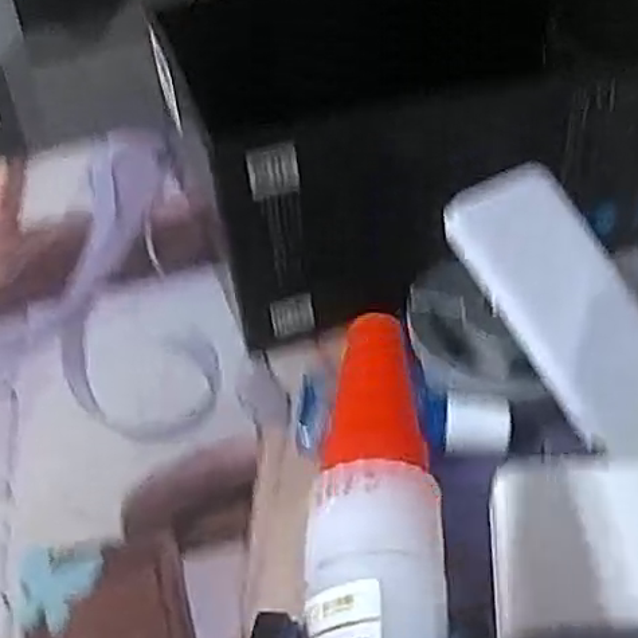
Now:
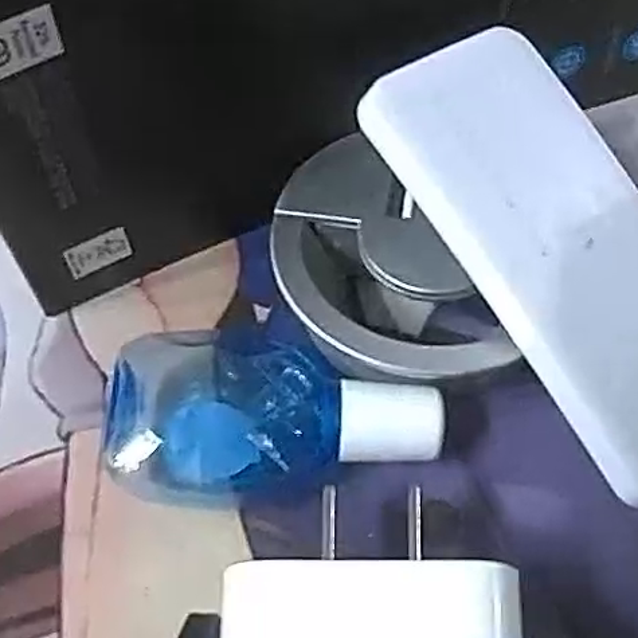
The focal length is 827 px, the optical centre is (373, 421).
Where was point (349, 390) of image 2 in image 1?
[452, 404]
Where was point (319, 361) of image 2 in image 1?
[432, 387]
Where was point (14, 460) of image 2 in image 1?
[224, 437]
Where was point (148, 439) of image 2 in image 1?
[320, 432]
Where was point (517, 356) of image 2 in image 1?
[559, 387]
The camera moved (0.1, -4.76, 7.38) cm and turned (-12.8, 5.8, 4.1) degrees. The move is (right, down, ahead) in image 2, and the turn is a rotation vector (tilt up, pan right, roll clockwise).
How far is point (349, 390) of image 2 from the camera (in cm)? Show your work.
Same point in image 1: (452, 404)
Lens distortion: small
With the camera's turn undone = (452, 404) rotated by (12.8, -5.8, -4.1) degrees = (361, 213)
Parallax in y = 213 − 390 = -177 px
Pixels from centre = 213 − 421 = -208 px
Depth = (focal length × move down − pixels from centre × move ahead) / parallax = (827 × (-4.76) − (-208) × 7.38) / (-177) = (-3936.52 − (-1535.04)) / (-177) = -2401.48 / (-177) = 13.6 cm
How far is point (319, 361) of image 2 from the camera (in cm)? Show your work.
Same point in image 1: (432, 387)
Lens distortion: small
With the camera's turn undone = (432, 387) rotated by (12.8, -5.8, -4.1) degrees = (339, 196)
Parallax in y = 196 − 361 = -165 px
Pixels from centre = 196 − 421 = -225 px
Depth = (focal length × move down − pixels from centre × move ahead) / parallax = (827 × (-4.76) − (-225) × 7.38) / (-165) = (-3936.52 − (-1660.5)) / (-165) = -2276.02 / (-165) = 13.8 cm
